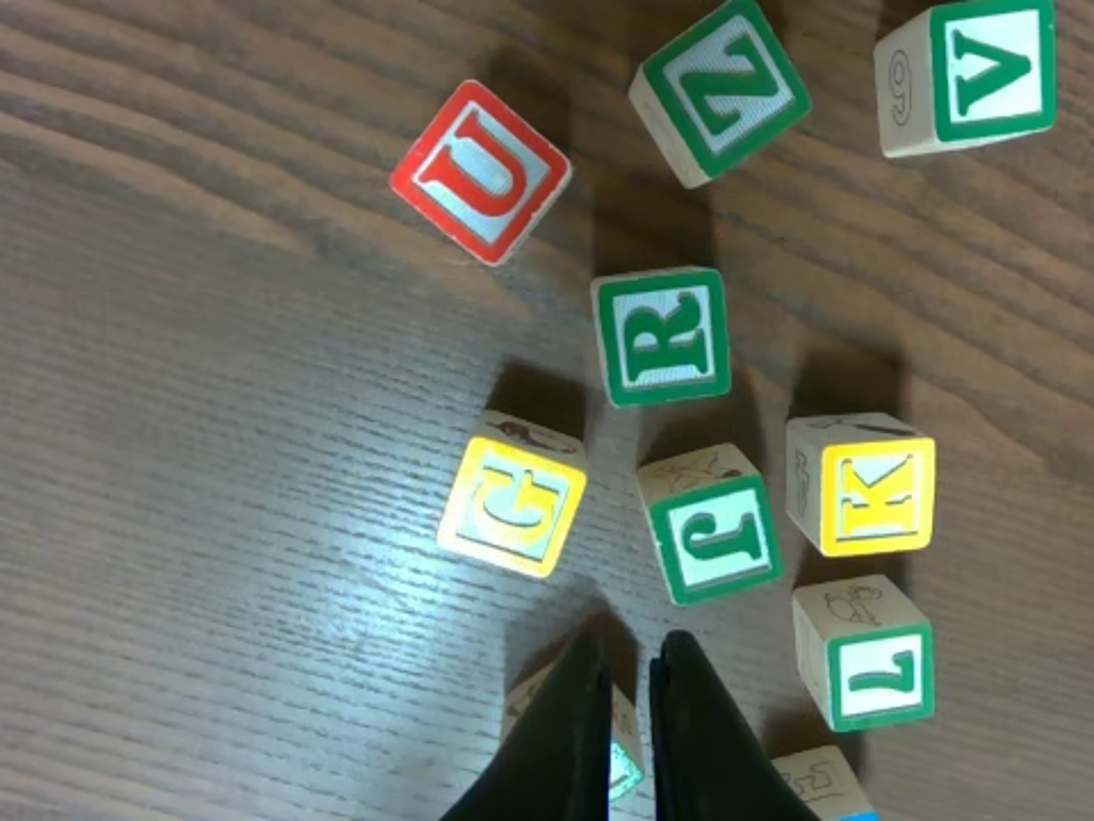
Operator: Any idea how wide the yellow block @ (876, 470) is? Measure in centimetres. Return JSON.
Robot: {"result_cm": 2.9}
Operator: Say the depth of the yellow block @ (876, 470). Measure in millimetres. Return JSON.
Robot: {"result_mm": 187}
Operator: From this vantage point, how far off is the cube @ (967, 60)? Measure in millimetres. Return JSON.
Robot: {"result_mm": 168}
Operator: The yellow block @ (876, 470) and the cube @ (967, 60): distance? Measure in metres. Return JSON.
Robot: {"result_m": 0.098}
